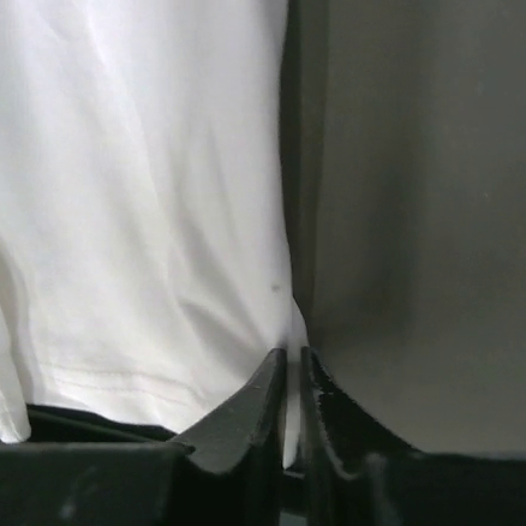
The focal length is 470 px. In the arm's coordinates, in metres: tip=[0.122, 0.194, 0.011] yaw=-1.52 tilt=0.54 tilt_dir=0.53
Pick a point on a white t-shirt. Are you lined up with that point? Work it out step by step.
White t-shirt: pixel (106, 252)
Where the gripper would land: (294, 353)
Gap right in the picture ≈ -0.062 m
Gap up in the picture ≈ 0.029 m
Picture right, in the arm's axes = (cos(yaw), sin(yaw)) = (cos(-1.52), sin(-1.52)) = (0.051, -0.999)
Picture up, in the arm's axes = (-sin(yaw), cos(yaw)) = (0.999, 0.051)
Move = gap right × picture right + gap up × picture up = -0.062 × (0.051, -0.999) + 0.029 × (0.999, 0.051) = (0.026, 0.063) m
New position = tip + move = (0.122, 0.194) + (0.026, 0.063) = (0.148, 0.257) m
Distance to move = √(0.026² + 0.063²) = 0.068 m
Lined up (within 0.02 m)? 0.068 ≥ 0.02, so no
